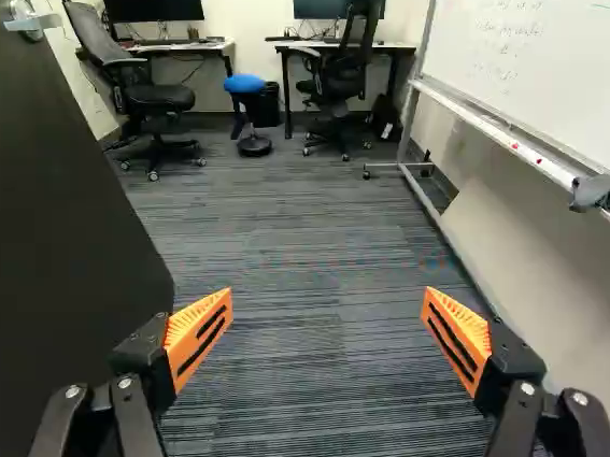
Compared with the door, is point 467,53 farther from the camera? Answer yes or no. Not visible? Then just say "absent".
yes
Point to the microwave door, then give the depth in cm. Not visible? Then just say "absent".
absent
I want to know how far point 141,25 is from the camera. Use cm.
253.6 cm
